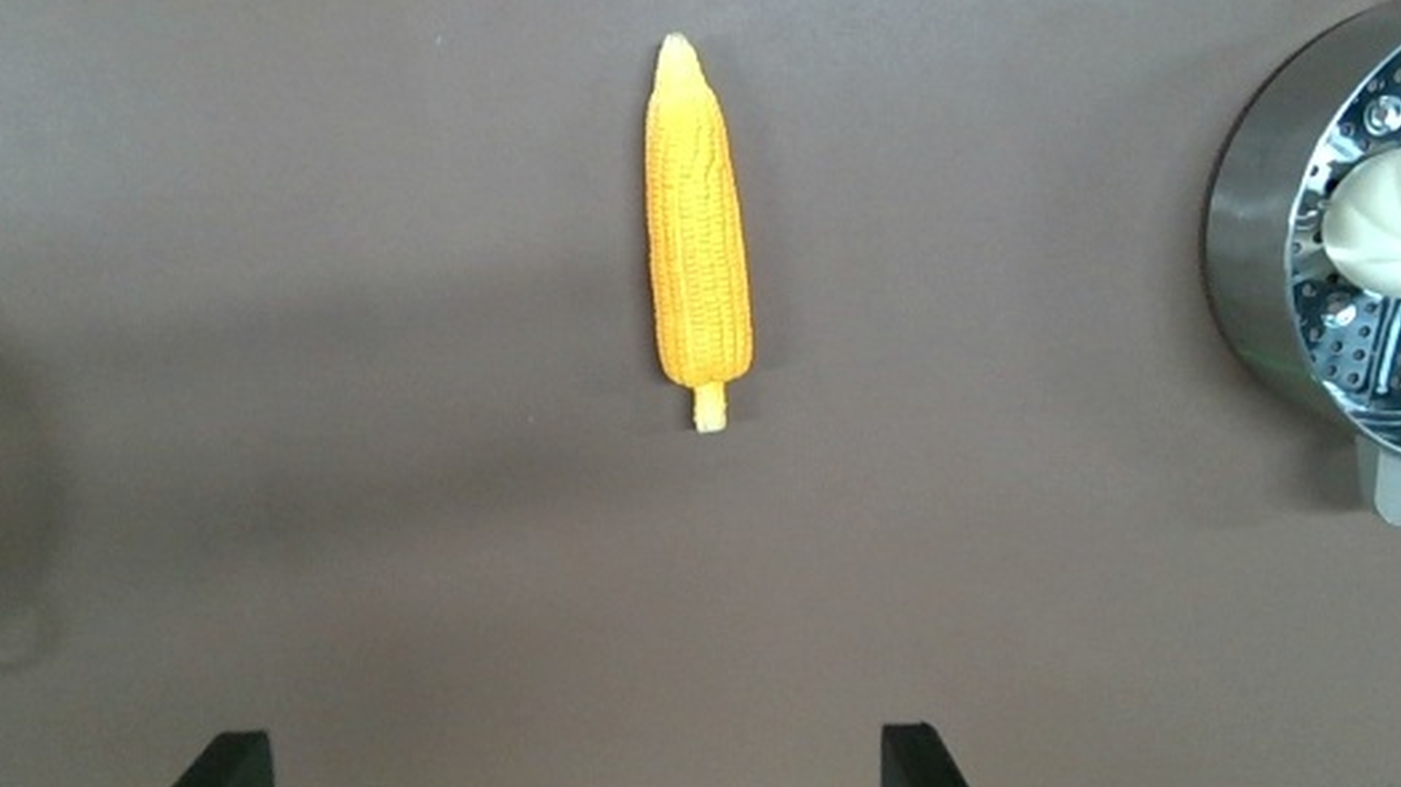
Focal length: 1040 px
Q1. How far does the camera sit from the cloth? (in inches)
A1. No cloth visible.

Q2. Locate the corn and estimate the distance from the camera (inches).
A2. [697, 228], 20.8 inches

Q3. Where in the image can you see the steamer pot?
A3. [1258, 228]

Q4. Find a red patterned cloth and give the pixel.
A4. No red patterned cloth in view.

